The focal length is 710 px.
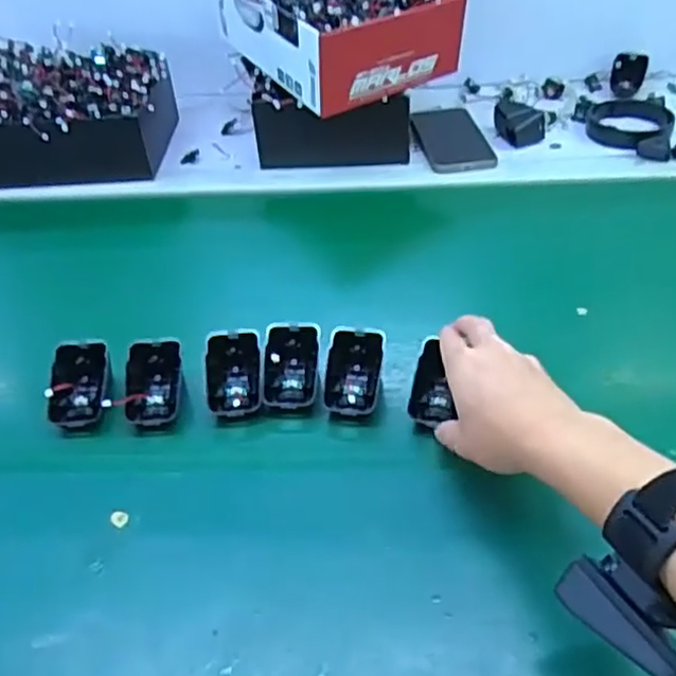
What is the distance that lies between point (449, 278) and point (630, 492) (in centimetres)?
65.3

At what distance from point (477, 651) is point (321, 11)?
0.608 metres

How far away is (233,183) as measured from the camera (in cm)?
85.0

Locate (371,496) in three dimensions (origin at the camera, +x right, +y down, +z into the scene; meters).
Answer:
(0.024, 0.112, 0.508)

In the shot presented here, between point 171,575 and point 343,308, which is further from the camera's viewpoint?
point 343,308

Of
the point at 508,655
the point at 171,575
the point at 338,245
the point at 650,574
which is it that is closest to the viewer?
the point at 650,574

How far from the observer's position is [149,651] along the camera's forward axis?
43.2 cm

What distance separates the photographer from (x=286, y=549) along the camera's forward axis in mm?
475

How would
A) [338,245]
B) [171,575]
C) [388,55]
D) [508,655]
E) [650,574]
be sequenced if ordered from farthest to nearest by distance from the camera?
[338,245]
[388,55]
[171,575]
[508,655]
[650,574]

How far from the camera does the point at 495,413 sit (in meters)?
0.423

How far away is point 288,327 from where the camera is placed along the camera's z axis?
0.574 meters

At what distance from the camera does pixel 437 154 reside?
0.833m

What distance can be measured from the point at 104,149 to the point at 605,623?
0.687 meters

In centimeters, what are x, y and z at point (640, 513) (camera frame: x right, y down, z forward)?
(14.1, 8.2, 33.4)

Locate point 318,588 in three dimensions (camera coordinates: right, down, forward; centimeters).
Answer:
(-1.2, 15.7, 45.2)

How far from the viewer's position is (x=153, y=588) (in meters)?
0.458

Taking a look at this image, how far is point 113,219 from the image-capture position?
3.006 ft

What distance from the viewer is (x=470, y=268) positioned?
96.9 centimetres

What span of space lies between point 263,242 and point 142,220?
15.6 centimetres

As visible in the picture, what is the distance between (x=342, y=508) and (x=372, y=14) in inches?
20.31

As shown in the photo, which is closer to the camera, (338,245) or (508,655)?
(508,655)

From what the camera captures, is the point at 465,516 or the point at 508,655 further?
the point at 465,516

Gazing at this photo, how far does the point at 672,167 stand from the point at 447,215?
0.273m
